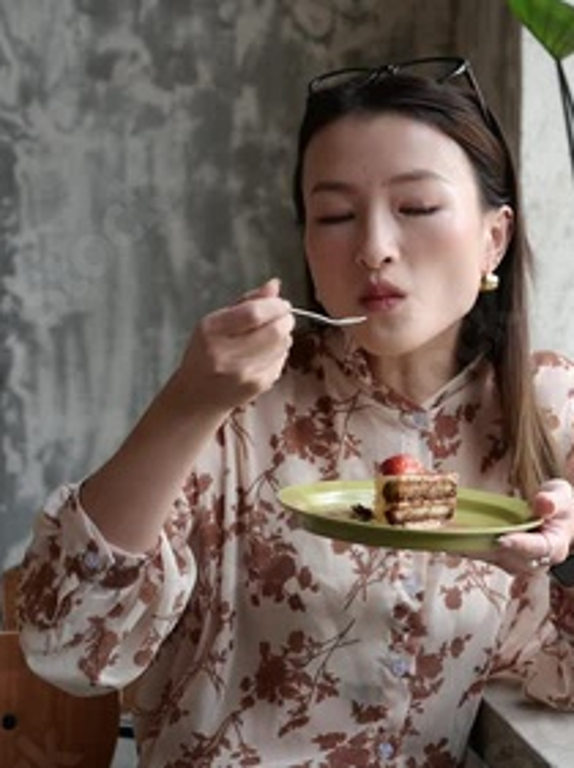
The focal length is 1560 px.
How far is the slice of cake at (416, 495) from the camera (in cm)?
139.5
